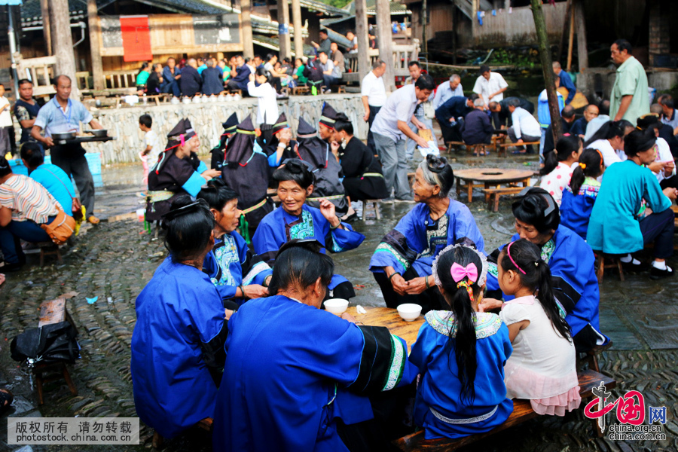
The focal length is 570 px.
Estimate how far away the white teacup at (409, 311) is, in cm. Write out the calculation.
Edge pixels: (396, 308), (422, 308)
Physical size ≈ 15.6 cm
Size in pixels = 422 − 396 = 26 px
Depth = focal length × physical size ÷ size in pixels = 570 × 15.6 ÷ 26 = 342.0 cm
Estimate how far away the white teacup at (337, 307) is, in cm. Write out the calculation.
Edge pixels: (323, 302), (349, 302)
Physical size ≈ 15.7 cm
Size in pixels = 349 − 323 = 26 px
Depth = focal length × physical size ÷ size in pixels = 570 × 15.7 ÷ 26 = 344.2 cm
